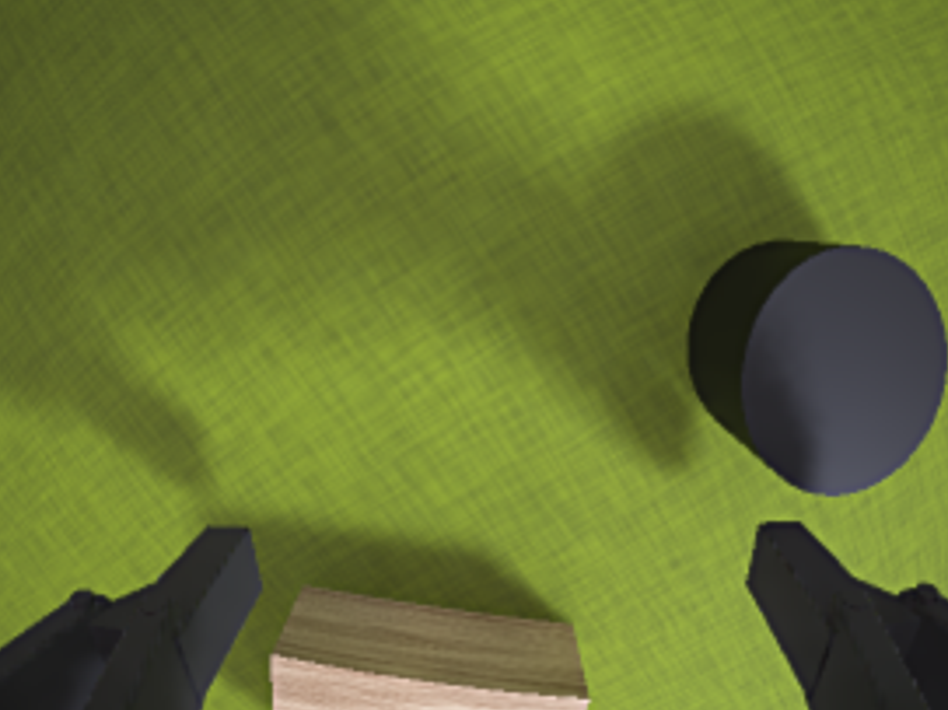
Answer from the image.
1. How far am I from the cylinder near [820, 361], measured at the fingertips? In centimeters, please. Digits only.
6.9
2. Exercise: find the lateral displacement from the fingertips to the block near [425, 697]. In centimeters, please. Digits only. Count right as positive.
-1.6
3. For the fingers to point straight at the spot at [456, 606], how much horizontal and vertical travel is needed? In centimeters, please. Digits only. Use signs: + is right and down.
(-1.1, +2.5)
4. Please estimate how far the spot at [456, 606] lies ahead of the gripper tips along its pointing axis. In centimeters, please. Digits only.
1.9
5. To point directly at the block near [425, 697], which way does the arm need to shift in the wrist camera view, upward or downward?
down
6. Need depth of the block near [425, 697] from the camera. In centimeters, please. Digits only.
12.1
